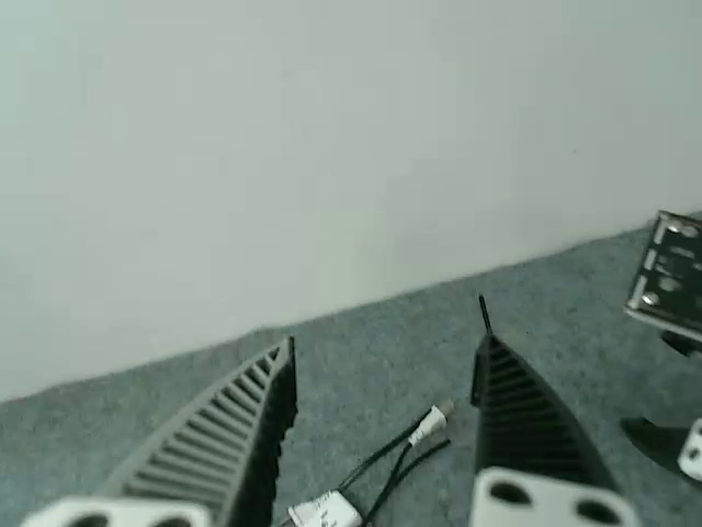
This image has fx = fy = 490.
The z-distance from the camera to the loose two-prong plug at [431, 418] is 44 cm.
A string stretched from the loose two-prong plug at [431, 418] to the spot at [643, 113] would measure 39 cm.
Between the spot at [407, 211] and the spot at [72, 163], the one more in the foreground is the spot at [72, 163].
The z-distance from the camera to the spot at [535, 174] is 55 cm.
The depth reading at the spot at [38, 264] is 51 cm.
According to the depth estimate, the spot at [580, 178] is 56 cm from the camera.
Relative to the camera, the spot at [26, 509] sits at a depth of 48 cm.
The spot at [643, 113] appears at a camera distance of 53 cm.
